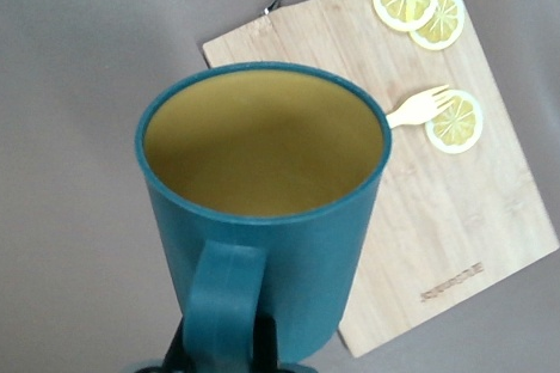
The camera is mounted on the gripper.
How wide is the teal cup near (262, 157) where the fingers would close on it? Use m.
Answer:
Around 0.067 metres.
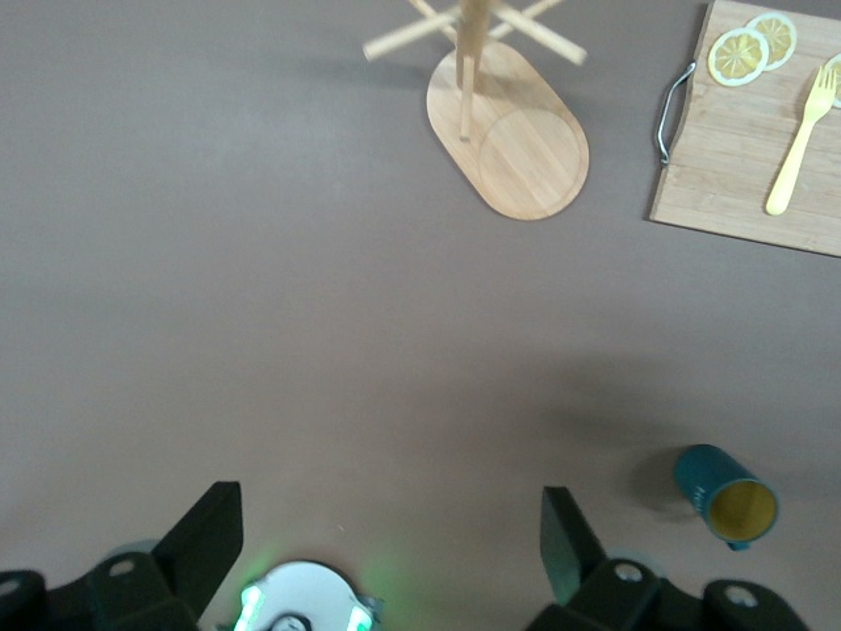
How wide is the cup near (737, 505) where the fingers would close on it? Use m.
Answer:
Around 0.077 metres.
